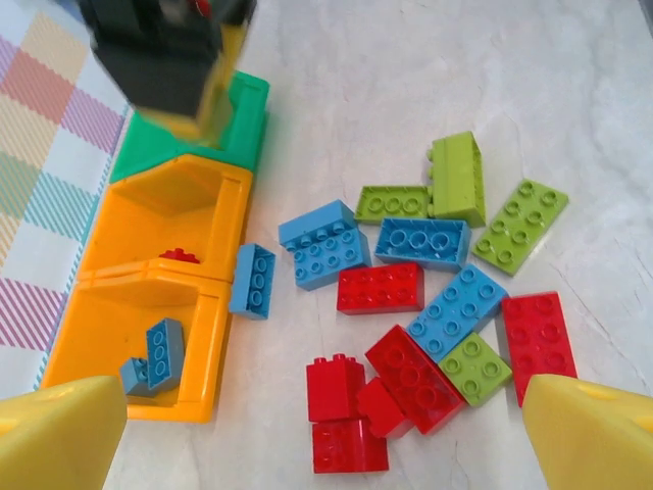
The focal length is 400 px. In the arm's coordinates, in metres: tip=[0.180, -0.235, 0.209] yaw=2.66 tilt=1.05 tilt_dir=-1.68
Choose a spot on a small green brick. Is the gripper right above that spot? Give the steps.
Small green brick: at (472, 366)
Going straight down, the gripper lands at: (498, 430)
Gap right in the picture ≈ -0.003 m
Gap up in the picture ≈ 0.034 m
Picture right, in the arm's axes = (cos(yaw), sin(yaw)) = (cos(2.66), sin(2.66)) = (-0.886, 0.463)
Picture up, in the arm's axes = (-sin(yaw), cos(yaw)) = (-0.463, -0.886)
Move = gap right × picture right + gap up × picture up = -0.003 × (-0.886, 0.463) + 0.034 × (-0.463, -0.886) = (-0.013, -0.032) m
Target = tip + move = (0.180, -0.235) + (-0.013, -0.032) = (0.167, -0.267) m
Distance to move = √((-0.013)² + (-0.032)²) = 0.035 m
Lined up (within 0.02 m)? 0.035 ≥ 0.02, so no
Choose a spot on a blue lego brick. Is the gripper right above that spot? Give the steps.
Blue lego brick: at (467, 303)
Going straight down, the gripper lands at: (498, 430)
Gap right in the picture ≈ 0.001 m
Gap up in the picture ≈ 0.073 m
Picture right, in the arm's axes = (cos(yaw), sin(yaw)) = (cos(2.66), sin(2.66)) = (-0.886, 0.463)
Picture up, in the arm's axes = (-sin(yaw), cos(yaw)) = (-0.463, -0.886)
Move = gap right × picture right + gap up × picture up = 0.001 × (-0.886, 0.463) + 0.073 × (-0.463, -0.886) = (-0.035, -0.064) m
Target = tip + move = (0.180, -0.235) + (-0.035, -0.064) = (0.145, -0.299) m
Distance to move = √((-0.035)² + (-0.064)²) = 0.073 m
Lined up (within 0.02 m)? 0.073 ≥ 0.02, so no
